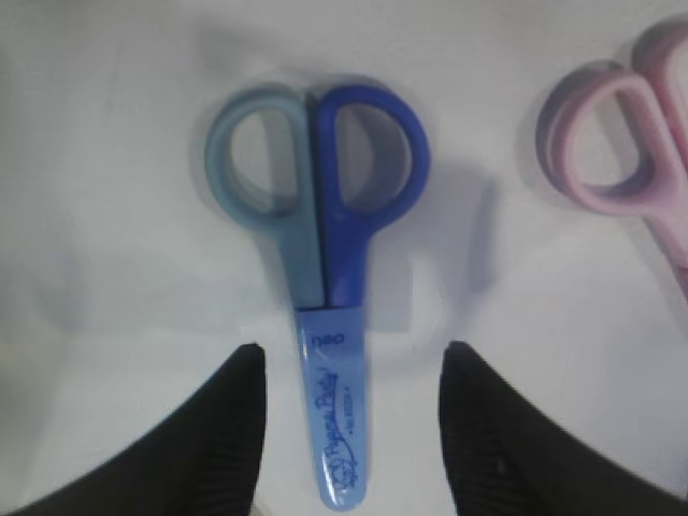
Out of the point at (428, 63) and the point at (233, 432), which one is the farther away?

point at (428, 63)

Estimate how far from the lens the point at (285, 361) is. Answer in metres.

0.147

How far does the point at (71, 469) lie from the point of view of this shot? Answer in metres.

0.158

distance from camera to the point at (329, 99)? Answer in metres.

0.120

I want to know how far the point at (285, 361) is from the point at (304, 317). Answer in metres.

0.020

